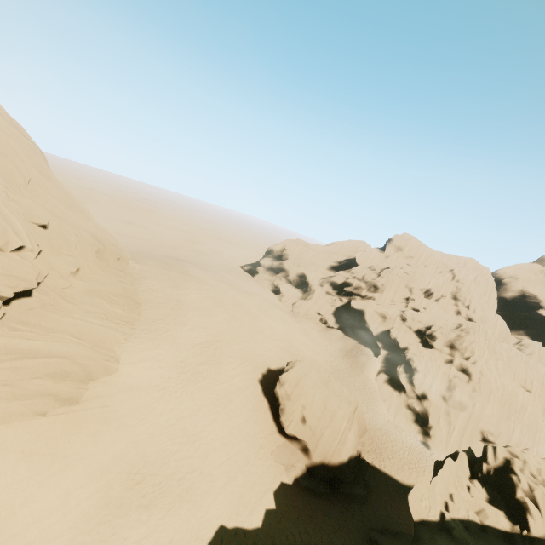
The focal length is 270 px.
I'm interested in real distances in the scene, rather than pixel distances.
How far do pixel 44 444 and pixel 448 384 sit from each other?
137ft

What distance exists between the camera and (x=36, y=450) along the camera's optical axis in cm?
1321

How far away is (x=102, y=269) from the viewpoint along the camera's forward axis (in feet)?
85.0

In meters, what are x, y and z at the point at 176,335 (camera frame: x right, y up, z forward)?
(-9.45, -6.18, 26.89)

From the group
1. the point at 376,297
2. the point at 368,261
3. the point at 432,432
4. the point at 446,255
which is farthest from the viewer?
the point at 446,255

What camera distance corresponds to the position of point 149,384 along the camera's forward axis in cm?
2055

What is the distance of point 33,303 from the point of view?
16.8 m

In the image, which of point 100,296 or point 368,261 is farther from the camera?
point 368,261

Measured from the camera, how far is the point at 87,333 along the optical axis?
1930cm

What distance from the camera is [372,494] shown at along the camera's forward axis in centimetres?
2327

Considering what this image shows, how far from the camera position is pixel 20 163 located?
19562 mm

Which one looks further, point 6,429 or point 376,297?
point 376,297

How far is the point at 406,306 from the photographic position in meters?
57.7

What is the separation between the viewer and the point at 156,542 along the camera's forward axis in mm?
13719

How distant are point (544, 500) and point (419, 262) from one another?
199 ft

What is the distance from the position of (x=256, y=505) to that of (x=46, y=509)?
37.5ft

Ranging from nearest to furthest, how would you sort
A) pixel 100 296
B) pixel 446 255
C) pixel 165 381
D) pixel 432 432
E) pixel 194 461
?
1. pixel 194 461
2. pixel 165 381
3. pixel 100 296
4. pixel 432 432
5. pixel 446 255

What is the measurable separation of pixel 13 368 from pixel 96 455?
21.1 ft

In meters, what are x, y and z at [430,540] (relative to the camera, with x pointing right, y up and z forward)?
(6.92, -11.72, 11.93)

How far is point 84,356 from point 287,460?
1660cm

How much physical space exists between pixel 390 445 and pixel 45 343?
33.0 metres

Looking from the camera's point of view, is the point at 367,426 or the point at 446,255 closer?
the point at 367,426

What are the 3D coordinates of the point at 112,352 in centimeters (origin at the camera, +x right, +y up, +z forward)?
(-1208, -603, 2062)
